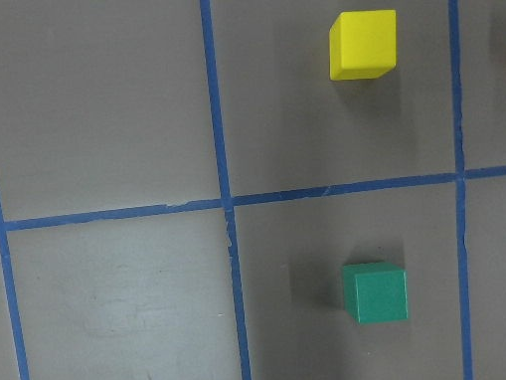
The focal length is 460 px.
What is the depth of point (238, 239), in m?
0.484
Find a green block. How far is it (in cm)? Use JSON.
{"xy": [374, 285], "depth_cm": 44.0}
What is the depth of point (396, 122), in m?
0.467
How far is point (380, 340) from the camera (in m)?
0.496
